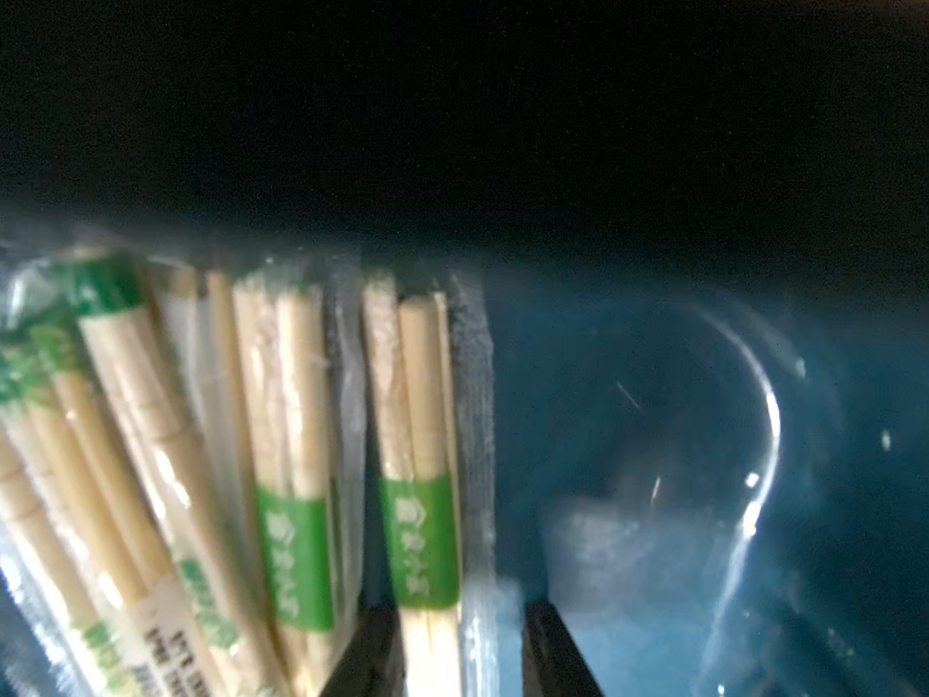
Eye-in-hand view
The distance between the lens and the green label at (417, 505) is 0.08 m.
